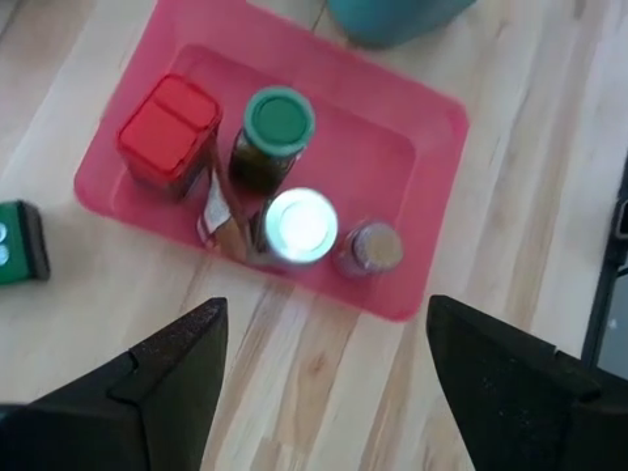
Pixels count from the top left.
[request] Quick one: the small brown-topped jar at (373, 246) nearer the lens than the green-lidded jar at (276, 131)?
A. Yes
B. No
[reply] B.
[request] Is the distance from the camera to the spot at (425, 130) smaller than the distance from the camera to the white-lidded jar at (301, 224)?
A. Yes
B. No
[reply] B.
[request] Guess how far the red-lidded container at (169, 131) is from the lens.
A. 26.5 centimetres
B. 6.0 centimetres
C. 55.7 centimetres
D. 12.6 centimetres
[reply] A.
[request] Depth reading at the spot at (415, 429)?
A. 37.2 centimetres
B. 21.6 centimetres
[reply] A.
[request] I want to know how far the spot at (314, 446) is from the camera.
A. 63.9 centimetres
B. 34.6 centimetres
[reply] B.
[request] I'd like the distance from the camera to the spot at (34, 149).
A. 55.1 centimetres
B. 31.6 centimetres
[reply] B.
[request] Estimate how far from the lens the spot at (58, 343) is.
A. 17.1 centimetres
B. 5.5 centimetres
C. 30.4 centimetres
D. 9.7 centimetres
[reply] C.
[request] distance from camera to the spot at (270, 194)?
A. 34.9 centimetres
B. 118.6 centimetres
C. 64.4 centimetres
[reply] A.
